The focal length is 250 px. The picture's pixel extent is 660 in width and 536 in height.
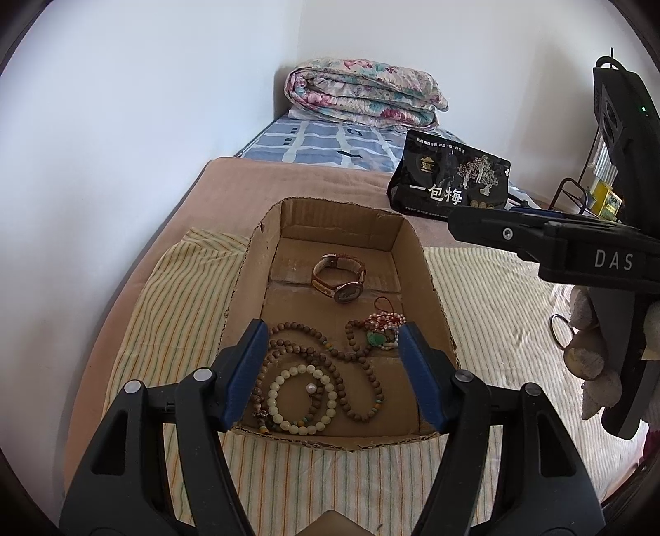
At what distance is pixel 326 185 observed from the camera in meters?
0.489

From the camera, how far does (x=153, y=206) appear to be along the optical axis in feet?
1.058

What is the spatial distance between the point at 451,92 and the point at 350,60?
841mm

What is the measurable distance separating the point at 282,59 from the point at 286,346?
1.209 m

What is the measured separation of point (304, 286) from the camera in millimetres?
280

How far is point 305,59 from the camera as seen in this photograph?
1.164 meters

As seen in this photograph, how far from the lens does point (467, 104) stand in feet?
4.231

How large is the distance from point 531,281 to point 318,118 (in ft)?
3.327

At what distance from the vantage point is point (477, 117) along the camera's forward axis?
1.339 meters

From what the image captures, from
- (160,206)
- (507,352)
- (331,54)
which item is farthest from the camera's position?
(331,54)

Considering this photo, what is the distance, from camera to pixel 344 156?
652 millimetres

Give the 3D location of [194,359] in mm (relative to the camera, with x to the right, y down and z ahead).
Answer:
(-128, 93, 200)

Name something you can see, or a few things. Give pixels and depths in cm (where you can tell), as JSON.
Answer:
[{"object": "black snack bag", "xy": [448, 186], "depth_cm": 41.0}, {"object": "shallow cardboard box", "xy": [421, 265], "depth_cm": 25.7}, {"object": "cream bead bracelet", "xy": [301, 402]}, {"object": "long brown bead string", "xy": [330, 355]}, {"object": "folded floral quilt", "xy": [363, 91], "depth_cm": 92.4}, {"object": "brown-strap watch", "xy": [340, 278]}]

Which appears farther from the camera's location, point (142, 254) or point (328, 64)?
point (328, 64)

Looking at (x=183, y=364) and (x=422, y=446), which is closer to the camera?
(x=422, y=446)

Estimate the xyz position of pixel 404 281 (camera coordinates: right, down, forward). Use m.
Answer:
(0.085, 0.025, 0.288)

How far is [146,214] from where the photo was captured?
0.308 metres

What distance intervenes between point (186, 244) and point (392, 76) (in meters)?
1.040
